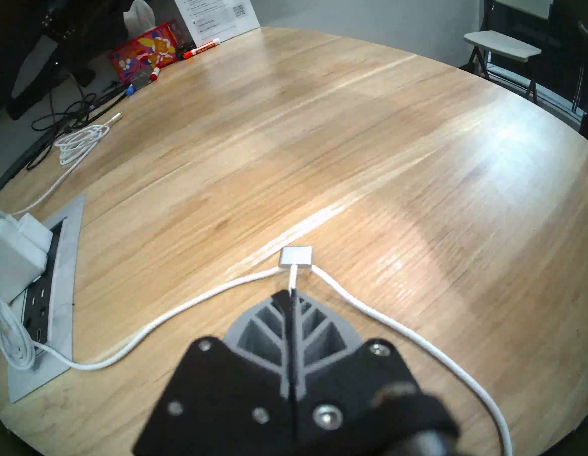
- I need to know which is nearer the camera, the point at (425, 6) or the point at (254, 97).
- The point at (254, 97)
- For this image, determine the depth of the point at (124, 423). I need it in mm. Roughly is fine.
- 114 millimetres
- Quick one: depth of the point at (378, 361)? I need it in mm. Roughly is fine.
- 68 millimetres
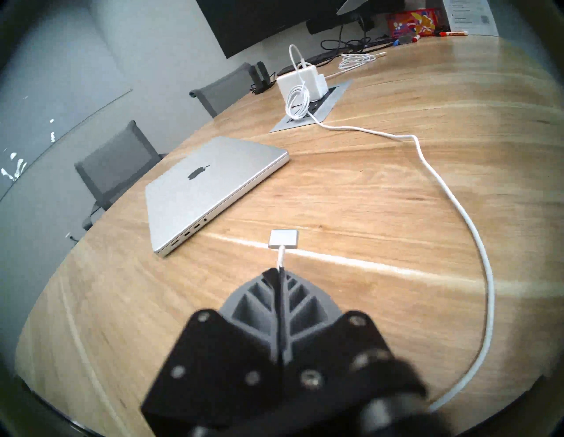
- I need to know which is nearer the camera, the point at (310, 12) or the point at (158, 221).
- The point at (158, 221)
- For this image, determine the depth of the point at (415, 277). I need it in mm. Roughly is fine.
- 129 millimetres
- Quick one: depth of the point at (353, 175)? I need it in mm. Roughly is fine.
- 228 millimetres
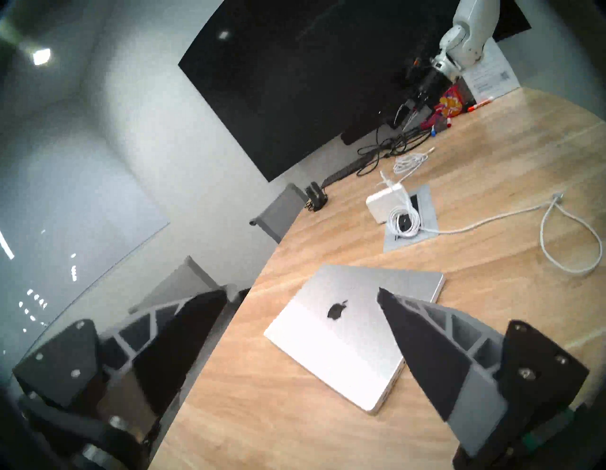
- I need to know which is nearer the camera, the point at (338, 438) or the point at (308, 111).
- The point at (338, 438)
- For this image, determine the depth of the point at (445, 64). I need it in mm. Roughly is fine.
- 468 millimetres
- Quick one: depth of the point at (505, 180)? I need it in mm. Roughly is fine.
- 408 millimetres
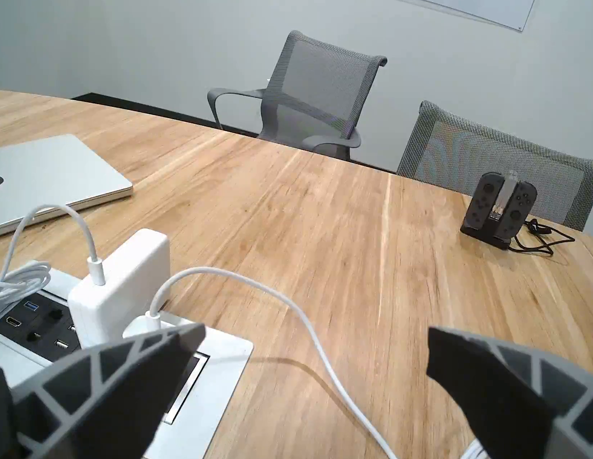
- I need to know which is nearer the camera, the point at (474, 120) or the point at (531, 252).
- The point at (531, 252)
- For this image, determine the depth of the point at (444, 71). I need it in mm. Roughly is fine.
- 2053 millimetres
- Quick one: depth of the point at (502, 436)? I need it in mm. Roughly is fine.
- 76 millimetres
